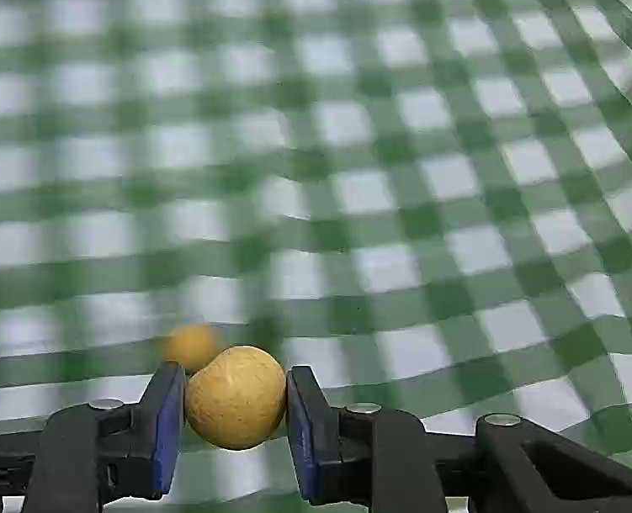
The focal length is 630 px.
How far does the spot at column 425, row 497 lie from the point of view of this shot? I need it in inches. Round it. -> Approximately 3 inches
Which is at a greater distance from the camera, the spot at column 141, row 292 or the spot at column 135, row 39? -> The spot at column 135, row 39
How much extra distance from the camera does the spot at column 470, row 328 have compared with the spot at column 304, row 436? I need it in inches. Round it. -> Approximately 10 inches
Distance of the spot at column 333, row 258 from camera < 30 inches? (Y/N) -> Y
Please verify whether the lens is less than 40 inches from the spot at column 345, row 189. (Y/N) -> Y
